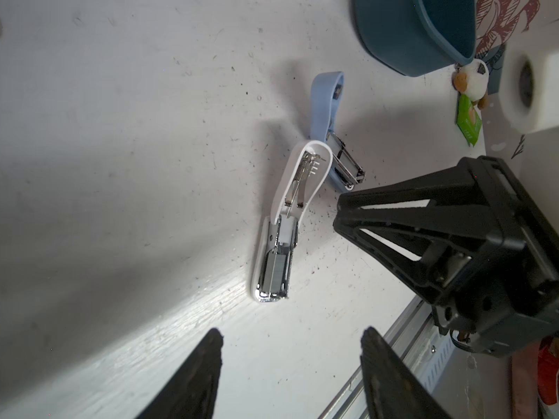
front-most of the white stapler at (275, 232), the worktop at (102, 182): worktop
point (24, 199)-point (333, 92) closer to camera: point (24, 199)
point (159, 210) z-depth (centimetres): 13.6
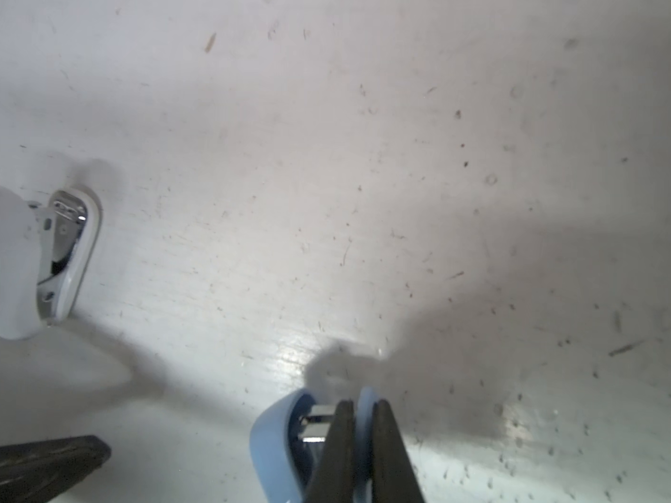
front-most of the blue stapler at (271, 446), point (281, 312): blue stapler at (271, 446)
point (310, 296) z-depth (centimetres): 12.7
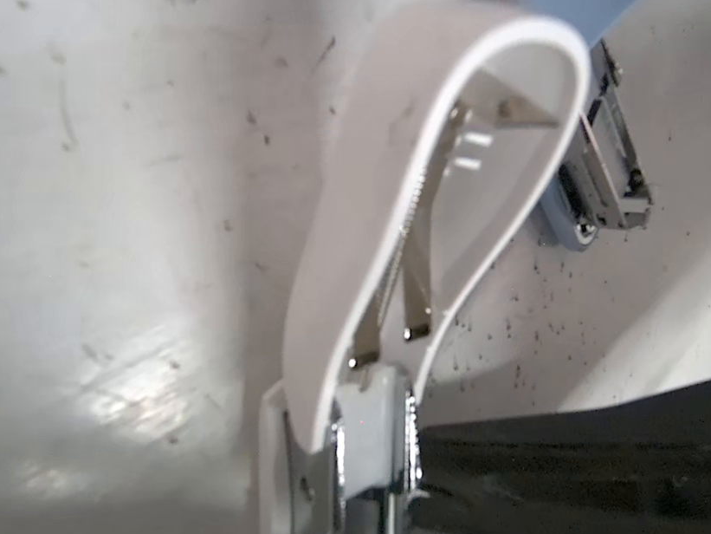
point (250, 61) z-depth (centimetres): 8.2
